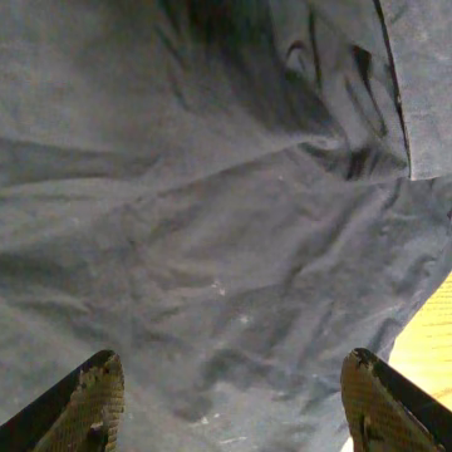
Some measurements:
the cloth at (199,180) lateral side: Left
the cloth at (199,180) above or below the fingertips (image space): Above
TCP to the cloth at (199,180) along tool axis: 0.14 metres
